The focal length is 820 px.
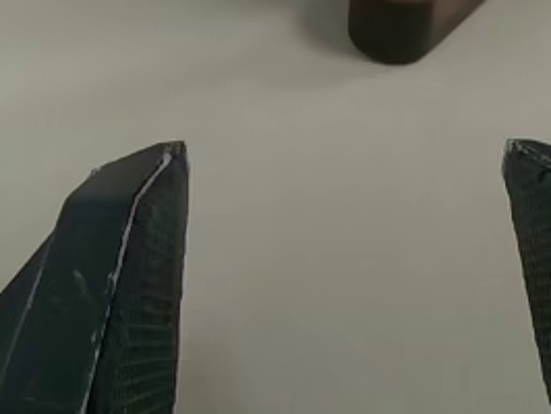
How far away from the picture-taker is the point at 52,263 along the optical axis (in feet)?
0.24

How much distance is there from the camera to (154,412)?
0.259 feet

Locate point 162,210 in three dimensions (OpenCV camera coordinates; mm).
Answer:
(-12, 0, 88)

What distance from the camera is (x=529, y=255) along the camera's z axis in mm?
97

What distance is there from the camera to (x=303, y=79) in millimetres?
192

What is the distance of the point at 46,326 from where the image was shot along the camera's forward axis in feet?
0.22

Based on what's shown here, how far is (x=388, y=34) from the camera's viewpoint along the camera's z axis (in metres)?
0.19

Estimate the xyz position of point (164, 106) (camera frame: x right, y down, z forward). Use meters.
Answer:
(-0.025, -0.023, 0.185)

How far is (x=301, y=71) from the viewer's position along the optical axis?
19.4cm

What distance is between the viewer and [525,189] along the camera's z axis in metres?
0.10

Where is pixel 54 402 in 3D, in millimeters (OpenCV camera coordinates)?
(-16, 14, 62)

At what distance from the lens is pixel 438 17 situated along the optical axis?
0.19m
